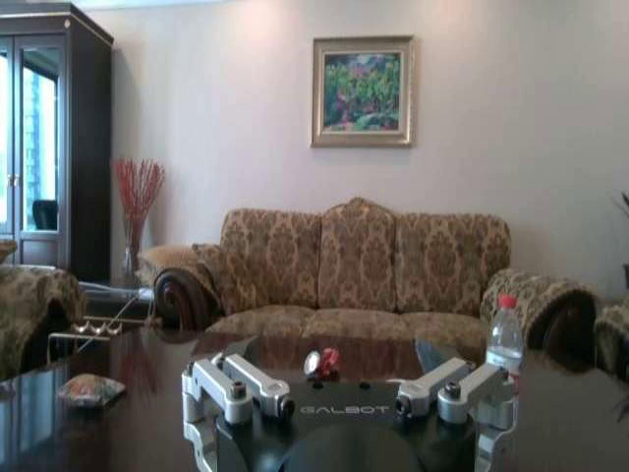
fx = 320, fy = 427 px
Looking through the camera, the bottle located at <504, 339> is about 2.2 feet away.
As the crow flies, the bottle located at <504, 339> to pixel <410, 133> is 6.5 feet.
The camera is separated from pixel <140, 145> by 9.0 feet.
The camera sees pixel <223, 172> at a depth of 8.7 feet.
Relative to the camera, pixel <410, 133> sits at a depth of 8.1 feet.
